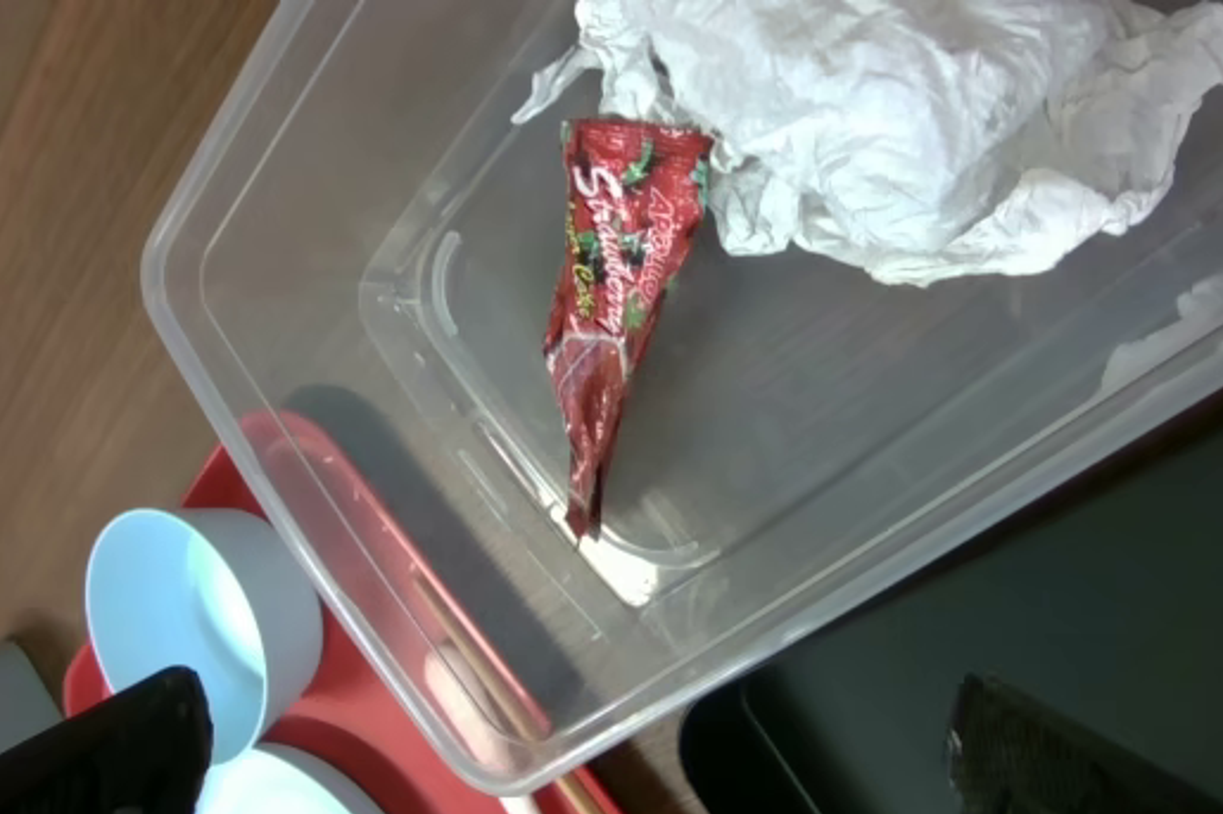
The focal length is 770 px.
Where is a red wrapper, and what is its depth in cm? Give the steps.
Position in the image: (635, 164)
Opposite edges: (607, 468), (638, 123)
Apparent size = sqrt((638 - 607)^2 + (468 - 123)^2) = 346 px
True size ≈ 11.2 cm
Depth = focal length * true size / apparent size = 770 * 11.2 / 346 = 24.9 cm
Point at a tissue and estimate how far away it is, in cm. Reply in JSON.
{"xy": [951, 131], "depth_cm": 14.8}
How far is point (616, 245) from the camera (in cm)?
23.8
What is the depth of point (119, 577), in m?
0.359
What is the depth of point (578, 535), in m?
0.269
